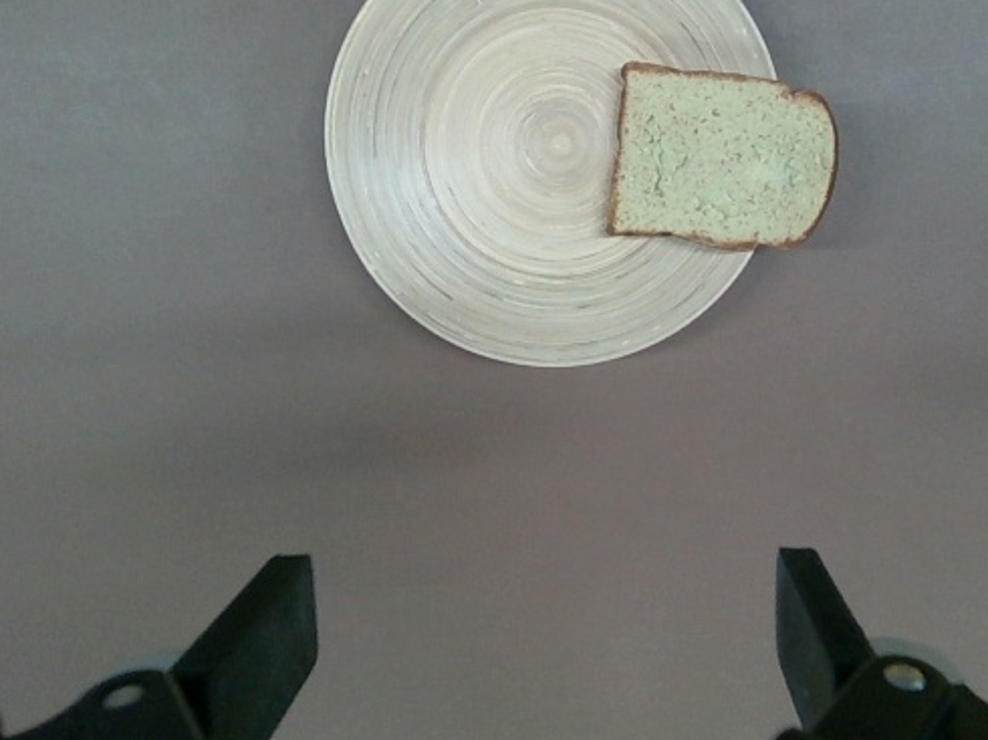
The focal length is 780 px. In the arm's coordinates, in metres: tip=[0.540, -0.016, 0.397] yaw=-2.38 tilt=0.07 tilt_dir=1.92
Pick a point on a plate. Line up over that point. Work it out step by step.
Plate: at (474, 89)
Where the gripper would land: (600, 275)
Gap right in the picture ≈ -0.084 m
Gap up in the picture ≈ 0.128 m
Picture right, in the arm's axes = (cos(yaw), sin(yaw)) = (cos(-2.38), sin(-2.38)) = (-0.724, -0.690)
Picture up, in the arm's axes = (-sin(yaw), cos(yaw)) = (0.690, -0.724)
Move = gap right · picture right + gap up · picture up = -0.084 · (-0.724, -0.690) + 0.128 · (0.690, -0.724) = (0.149, -0.035) m
New position = tip + move = (0.540, -0.016) + (0.149, -0.035) = (0.689, -0.051) m
Length of the move = √(0.149² + (-0.035)²) = 0.153 m
Already lined up (within 0.02 m)? 0.153 ≥ 0.02, so no
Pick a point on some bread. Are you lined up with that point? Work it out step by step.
Bread: at (724, 162)
Where the gripper would land: (600, 275)
Gap right in the picture ≈ 0.082 m
Gap up in the picture ≈ 0.077 m
Picture right, in the arm's axes = (cos(yaw), sin(yaw)) = (cos(-2.38), sin(-2.38)) = (-0.724, -0.690)
Picture up, in the arm's axes = (-sin(yaw), cos(yaw)) = (0.690, -0.724)
Move = gap right · picture right + gap up · picture up = 0.082 · (-0.724, -0.690) + 0.077 · (0.690, -0.724) = (-0.006, -0.112) m
New position = tip + move = (0.540, -0.016) + (-0.006, -0.112) = (0.534, -0.128) m
Length of the move = √((-0.006)² + (-0.112)²) = 0.112 m
Lined up (within 0.02 m)? 0.112 ≥ 0.02, so no
